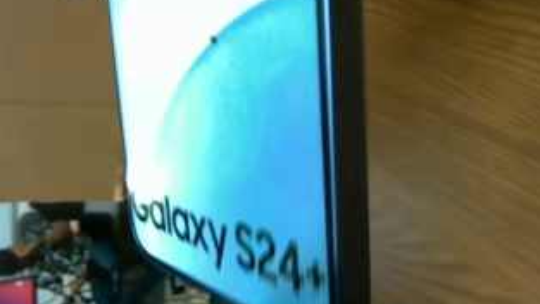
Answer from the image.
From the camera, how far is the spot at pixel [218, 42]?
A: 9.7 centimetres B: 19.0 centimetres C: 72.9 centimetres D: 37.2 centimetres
A
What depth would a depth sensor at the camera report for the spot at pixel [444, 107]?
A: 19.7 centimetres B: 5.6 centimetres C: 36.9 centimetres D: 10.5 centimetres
C
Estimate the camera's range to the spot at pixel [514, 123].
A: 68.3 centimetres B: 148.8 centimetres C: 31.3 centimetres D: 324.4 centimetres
C
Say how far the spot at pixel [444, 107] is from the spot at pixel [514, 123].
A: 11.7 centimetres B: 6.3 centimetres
B
